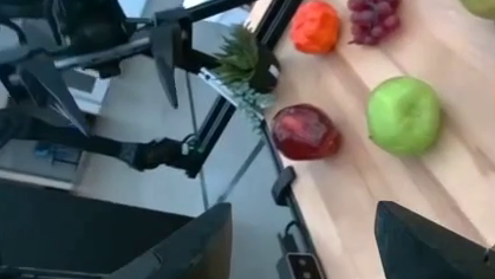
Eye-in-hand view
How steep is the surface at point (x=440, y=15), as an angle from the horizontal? About 0°
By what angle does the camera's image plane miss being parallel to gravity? About 28°
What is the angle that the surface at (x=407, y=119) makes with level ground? About 56°
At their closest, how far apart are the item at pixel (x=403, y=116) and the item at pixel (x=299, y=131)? About 102 mm
